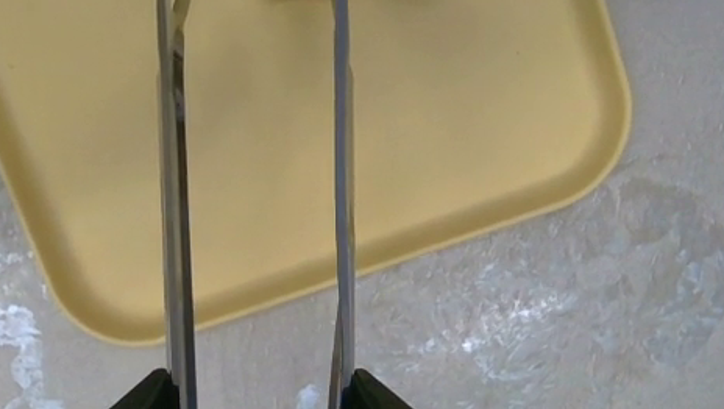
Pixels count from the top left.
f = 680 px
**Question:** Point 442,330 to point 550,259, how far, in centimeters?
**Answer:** 4.9 cm

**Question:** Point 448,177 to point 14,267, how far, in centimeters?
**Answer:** 17.2 cm

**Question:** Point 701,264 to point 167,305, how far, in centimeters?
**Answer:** 20.4 cm

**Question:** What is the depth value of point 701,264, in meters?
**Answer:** 0.274 m

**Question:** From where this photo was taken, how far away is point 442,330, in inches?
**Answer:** 10.6 in

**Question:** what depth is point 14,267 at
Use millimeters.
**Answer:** 252 mm

